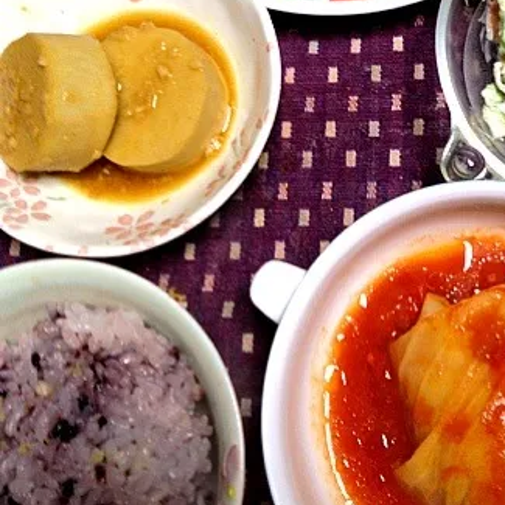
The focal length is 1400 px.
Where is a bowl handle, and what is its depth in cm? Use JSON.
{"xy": [275, 288], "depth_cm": 51.3}
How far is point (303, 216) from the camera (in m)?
0.578
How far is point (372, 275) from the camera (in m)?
0.525
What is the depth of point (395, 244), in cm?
52.1
